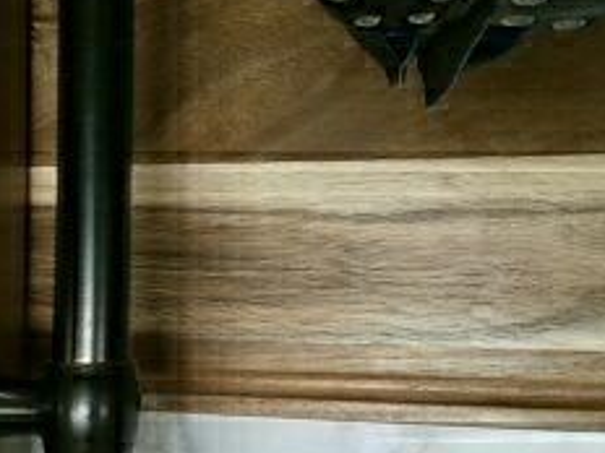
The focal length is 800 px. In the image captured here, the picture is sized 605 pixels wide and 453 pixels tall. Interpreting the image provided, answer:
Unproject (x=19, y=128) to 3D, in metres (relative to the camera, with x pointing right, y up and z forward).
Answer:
(-0.102, 0.035, 0.287)

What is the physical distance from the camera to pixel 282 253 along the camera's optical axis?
284 millimetres

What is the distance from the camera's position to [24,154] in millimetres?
292

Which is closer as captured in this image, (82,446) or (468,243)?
(82,446)

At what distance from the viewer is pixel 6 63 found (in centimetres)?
27.9

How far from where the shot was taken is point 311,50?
0.286 m

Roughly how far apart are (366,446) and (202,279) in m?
0.084

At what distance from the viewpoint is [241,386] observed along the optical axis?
28.4 cm

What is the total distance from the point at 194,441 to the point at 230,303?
0.182 ft

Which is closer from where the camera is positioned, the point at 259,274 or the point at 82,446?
the point at 82,446

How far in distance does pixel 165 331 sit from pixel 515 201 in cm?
13.0

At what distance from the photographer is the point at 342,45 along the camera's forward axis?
0.284m

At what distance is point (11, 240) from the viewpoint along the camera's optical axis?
0.281 m

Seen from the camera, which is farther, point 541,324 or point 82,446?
point 541,324

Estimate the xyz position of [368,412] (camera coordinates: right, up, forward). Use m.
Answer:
(0.023, -0.064, 0.277)

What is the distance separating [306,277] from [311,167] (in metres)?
0.039

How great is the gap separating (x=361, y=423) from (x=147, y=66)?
0.152 meters

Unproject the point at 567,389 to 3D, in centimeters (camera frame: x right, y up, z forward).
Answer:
(8.6, -5.3, 26.8)

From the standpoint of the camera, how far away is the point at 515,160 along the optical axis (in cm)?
27.3

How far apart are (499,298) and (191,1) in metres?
0.152

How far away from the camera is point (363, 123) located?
28.2 cm
